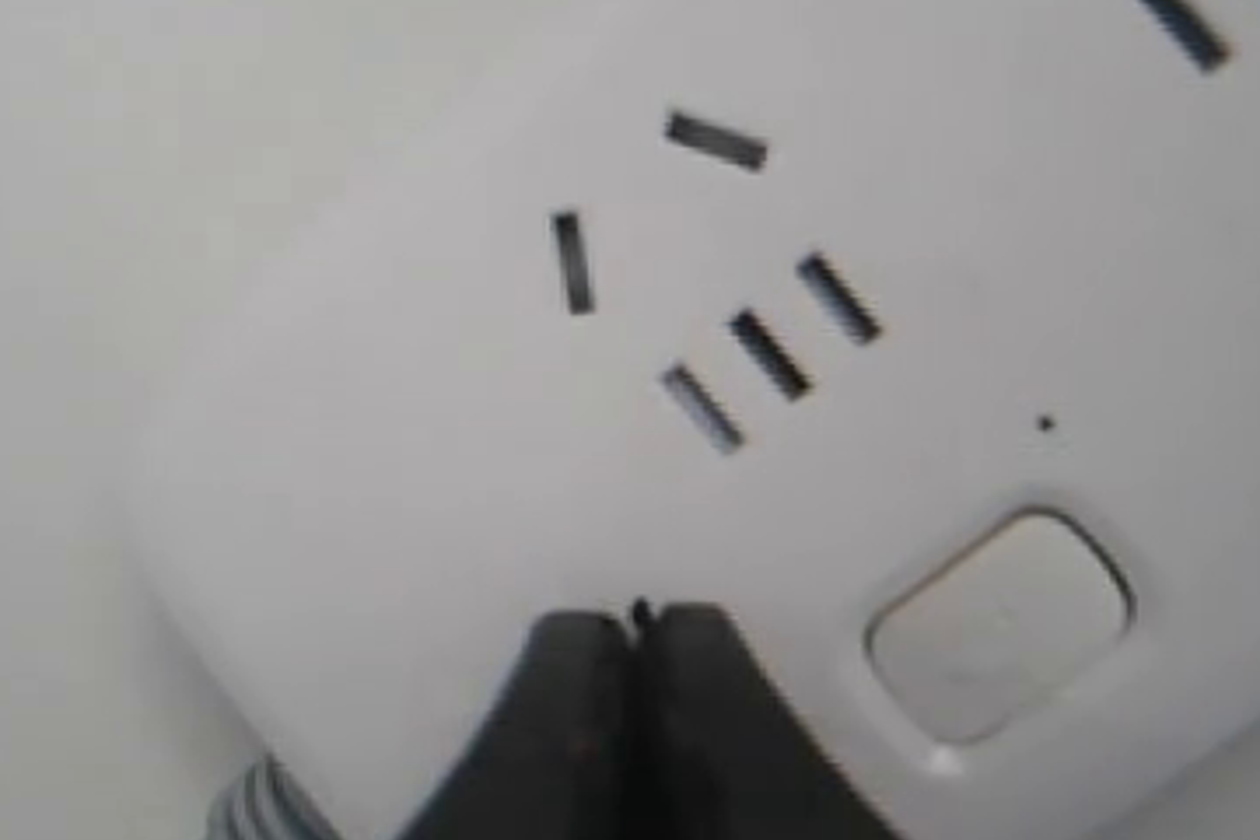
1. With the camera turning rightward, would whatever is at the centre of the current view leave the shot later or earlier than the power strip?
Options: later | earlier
earlier
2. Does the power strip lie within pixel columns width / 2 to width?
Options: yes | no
yes
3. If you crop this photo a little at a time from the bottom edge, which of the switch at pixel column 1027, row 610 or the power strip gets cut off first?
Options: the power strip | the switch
the switch
